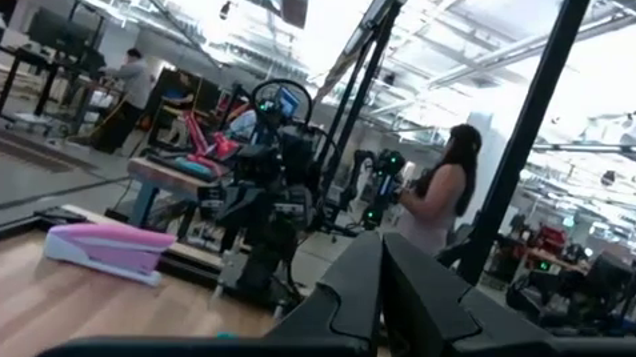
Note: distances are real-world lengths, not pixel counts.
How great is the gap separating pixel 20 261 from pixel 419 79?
468.8cm

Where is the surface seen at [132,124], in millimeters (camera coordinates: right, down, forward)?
(-2066, -606, 4975)

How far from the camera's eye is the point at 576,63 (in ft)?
11.204

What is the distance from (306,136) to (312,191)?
8.5cm

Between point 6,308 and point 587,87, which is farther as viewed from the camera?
point 587,87

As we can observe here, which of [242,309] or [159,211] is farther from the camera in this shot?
[159,211]

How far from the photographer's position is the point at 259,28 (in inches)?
195.37

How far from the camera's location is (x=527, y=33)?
3.689 meters

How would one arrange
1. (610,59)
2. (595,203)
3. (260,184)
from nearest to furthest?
(260,184) < (610,59) < (595,203)

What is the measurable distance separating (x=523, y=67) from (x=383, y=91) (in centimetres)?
152.1

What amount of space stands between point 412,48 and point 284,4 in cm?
142.0

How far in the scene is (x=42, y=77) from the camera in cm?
479.9

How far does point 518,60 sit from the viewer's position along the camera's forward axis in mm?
3990

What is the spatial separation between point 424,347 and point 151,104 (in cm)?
526.8

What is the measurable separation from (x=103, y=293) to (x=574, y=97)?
4.466m

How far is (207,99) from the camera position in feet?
15.872

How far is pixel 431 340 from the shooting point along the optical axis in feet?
0.215

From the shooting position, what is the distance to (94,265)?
0.667 m

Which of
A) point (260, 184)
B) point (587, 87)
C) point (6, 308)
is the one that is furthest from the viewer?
point (587, 87)

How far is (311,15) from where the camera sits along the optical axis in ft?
15.258

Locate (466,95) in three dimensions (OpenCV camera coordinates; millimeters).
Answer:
(1660, -935, 4730)

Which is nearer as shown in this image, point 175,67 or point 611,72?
point 611,72

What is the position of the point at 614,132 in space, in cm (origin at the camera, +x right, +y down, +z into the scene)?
(309.4, -48.3, 427.6)
